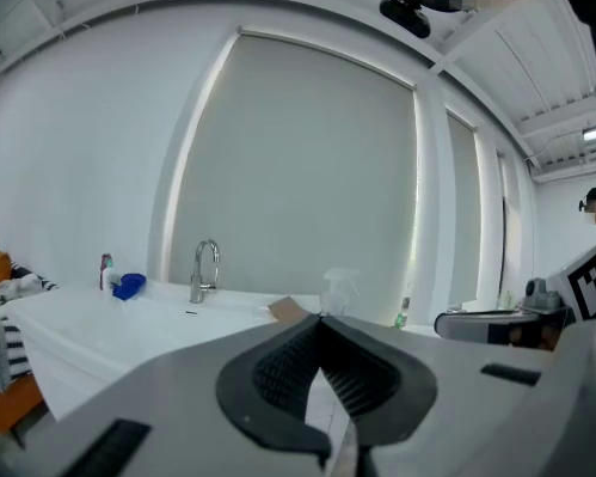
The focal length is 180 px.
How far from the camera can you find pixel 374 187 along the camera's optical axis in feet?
3.488

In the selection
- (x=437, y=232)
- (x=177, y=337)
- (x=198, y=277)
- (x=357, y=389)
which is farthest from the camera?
(x=437, y=232)

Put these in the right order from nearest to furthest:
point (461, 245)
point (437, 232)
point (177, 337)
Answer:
point (177, 337) → point (437, 232) → point (461, 245)

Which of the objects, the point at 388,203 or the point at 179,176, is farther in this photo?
the point at 388,203

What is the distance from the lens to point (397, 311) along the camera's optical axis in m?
1.134

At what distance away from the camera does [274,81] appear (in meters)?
0.920

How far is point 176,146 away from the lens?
0.730m

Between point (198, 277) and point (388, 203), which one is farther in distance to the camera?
point (388, 203)

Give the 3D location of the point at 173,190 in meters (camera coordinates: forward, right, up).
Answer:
(0.806, -0.632, 0.233)

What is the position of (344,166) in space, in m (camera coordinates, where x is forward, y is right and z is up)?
(1.018, 0.280, 0.440)

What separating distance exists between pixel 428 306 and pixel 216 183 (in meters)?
1.489

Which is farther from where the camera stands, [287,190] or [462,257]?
[462,257]

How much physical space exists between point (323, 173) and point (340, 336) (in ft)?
3.308

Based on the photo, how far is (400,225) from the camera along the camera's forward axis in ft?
3.664

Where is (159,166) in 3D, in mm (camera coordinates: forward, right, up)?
(658, -614, 303)

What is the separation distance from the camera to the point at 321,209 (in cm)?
99.3

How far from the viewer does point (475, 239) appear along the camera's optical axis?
4.210 ft

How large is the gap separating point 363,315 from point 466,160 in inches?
73.11

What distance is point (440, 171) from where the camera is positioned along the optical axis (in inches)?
38.62

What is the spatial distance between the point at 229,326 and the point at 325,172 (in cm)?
89.5

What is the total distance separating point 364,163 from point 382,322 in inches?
43.23

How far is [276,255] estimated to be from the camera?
94.6cm

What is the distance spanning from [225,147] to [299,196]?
1.599ft
